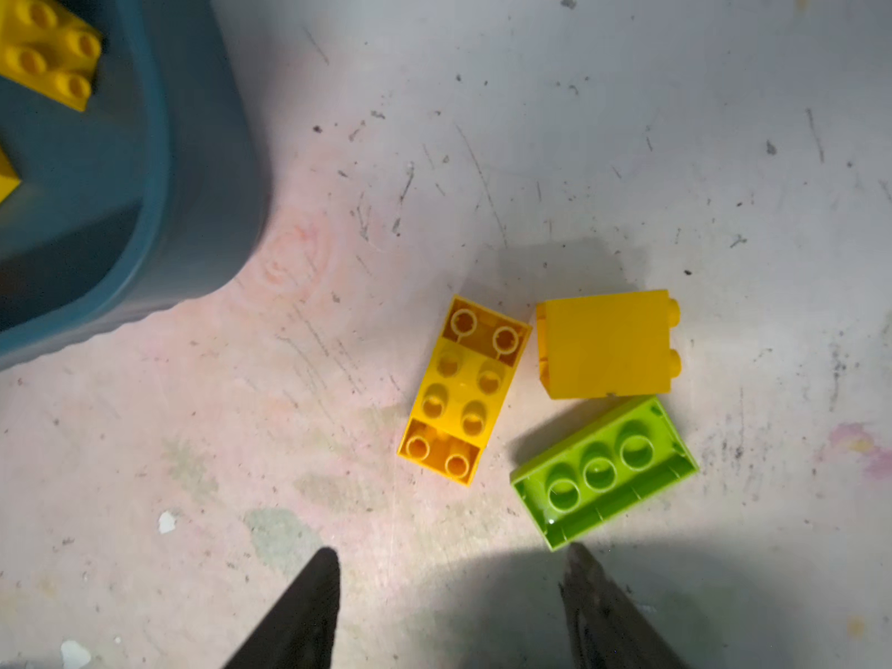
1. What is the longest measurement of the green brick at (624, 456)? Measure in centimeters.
Around 6.4 centimetres, longest side.
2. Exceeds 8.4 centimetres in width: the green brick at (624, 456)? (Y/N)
N
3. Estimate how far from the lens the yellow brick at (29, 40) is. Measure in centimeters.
Approximately 14.2 centimetres.
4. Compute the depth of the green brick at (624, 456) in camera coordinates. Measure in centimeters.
14.8 centimetres or so.
